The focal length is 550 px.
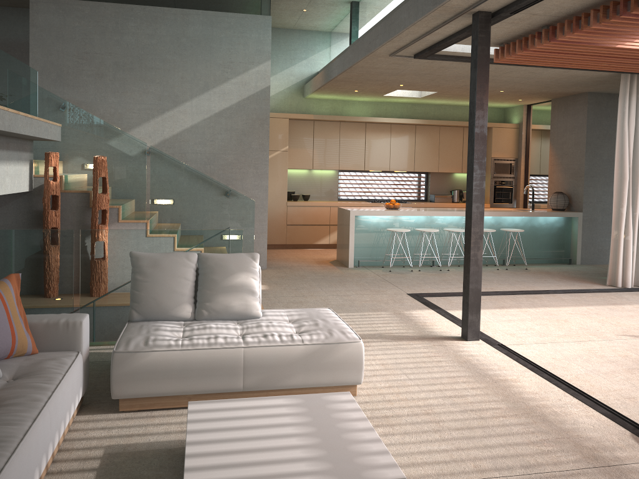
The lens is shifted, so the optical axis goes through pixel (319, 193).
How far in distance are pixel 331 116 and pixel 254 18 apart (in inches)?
114

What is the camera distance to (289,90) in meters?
11.0

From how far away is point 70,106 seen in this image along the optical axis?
21.1ft

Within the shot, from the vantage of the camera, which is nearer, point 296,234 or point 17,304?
point 17,304

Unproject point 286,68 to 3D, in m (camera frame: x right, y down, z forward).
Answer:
(-0.66, -2.47, 10.93)

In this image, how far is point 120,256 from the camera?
15.1 feet

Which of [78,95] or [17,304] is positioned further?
[78,95]

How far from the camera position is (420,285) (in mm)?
7370

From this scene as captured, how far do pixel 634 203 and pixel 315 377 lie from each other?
238 inches

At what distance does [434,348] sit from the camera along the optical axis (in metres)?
4.74

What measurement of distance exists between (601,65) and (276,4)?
209 inches

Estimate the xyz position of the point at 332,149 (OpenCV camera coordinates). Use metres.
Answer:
(0.26, -0.86, 10.81)

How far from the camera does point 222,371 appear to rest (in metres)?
3.43

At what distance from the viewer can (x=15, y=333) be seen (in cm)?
309

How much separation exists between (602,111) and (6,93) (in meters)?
8.87

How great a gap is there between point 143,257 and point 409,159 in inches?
309

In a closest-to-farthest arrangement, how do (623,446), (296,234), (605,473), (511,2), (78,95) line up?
(605,473) → (623,446) → (511,2) → (78,95) → (296,234)

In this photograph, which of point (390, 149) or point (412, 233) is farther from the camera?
point (390, 149)

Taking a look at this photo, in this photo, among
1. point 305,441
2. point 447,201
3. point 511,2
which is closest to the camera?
point 305,441

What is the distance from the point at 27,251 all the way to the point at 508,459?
381 centimetres

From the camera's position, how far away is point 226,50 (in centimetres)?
807

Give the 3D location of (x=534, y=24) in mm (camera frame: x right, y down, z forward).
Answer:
(2045, -1610, 5245)

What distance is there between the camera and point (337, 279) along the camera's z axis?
766 centimetres
